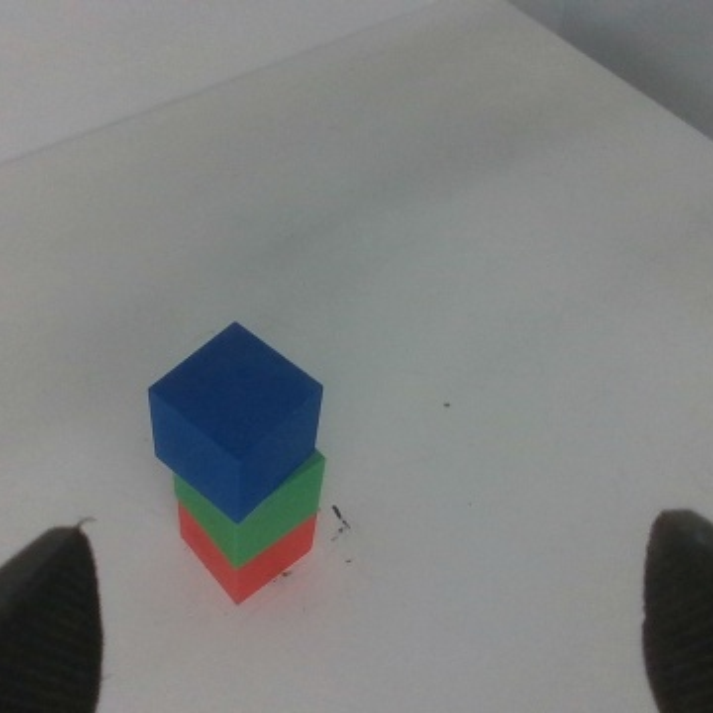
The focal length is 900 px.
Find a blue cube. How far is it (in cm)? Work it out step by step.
Location: (236, 403)
Opposite edges: (181, 363), (290, 472)
Span in the image = sqrt((290 - 181)^2 + (472 - 363)^2) = 154 px
Physical span ≈ 6.8 cm
Depth = focal length * physical span / span in the image = 900 * 6.8 / 154 = 39.7 cm
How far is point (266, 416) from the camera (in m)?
0.366
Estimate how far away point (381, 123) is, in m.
0.736
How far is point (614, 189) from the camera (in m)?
0.703
